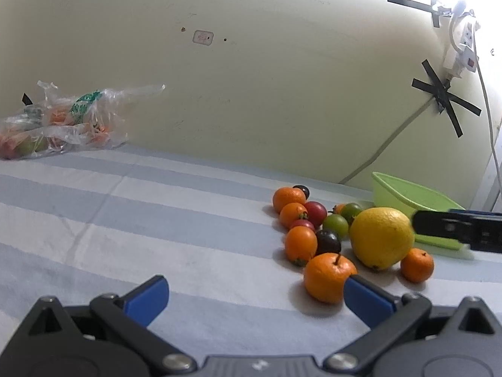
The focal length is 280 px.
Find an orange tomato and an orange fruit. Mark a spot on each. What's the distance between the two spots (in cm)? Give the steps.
Orange tomato: pixel (300, 240), depth ≈ 24.0 cm
Orange fruit: pixel (327, 271), depth ≈ 19.6 cm
Gap in the image plane ≈ 2.3 cm
Depth gap = 24.0 − 19.6 = 4.4 cm
Straight-line distance = √(gap in the image plane² + depth gap²) = √(2.3² + 4.4²) = 5.0 cm
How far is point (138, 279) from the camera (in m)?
0.181
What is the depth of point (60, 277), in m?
0.157
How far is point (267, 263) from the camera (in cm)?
23.5
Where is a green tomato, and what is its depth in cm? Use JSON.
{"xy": [335, 223], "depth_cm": 28.7}
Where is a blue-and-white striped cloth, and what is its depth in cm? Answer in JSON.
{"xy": [75, 227], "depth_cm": 21.0}
